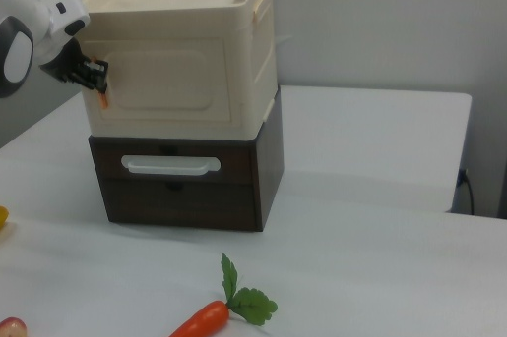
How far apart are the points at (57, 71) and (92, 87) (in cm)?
14.7
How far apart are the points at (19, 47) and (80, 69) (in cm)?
19.4
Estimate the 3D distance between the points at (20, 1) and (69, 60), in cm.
15.5
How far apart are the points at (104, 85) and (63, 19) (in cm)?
20.9
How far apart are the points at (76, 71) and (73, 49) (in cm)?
5.4
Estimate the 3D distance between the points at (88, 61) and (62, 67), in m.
0.054
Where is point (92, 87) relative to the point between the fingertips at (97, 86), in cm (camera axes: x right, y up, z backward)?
-1.1, -0.2, 0.0
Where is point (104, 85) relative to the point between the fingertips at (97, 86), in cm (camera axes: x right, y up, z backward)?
1.6, -0.2, 1.9
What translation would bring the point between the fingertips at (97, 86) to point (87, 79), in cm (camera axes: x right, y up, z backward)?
-0.7, -0.1, 7.5
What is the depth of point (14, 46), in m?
0.825
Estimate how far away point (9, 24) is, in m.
0.824
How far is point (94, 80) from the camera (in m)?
1.075
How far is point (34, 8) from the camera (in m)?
0.871
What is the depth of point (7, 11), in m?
0.824
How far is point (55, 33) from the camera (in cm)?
91.3
